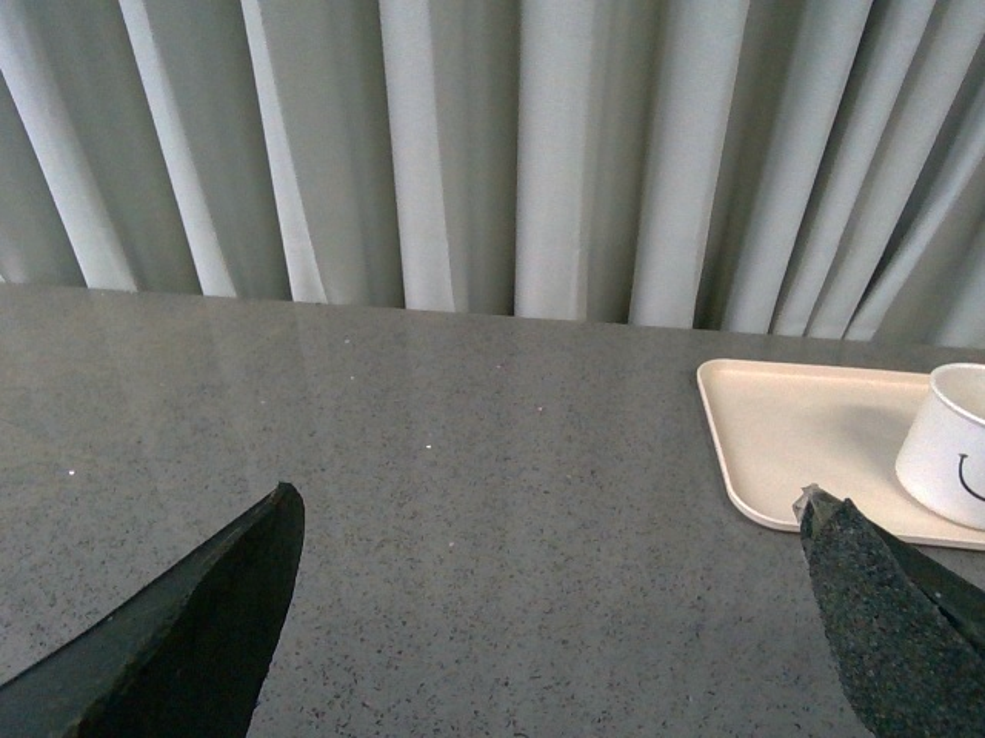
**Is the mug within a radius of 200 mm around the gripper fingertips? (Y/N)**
N

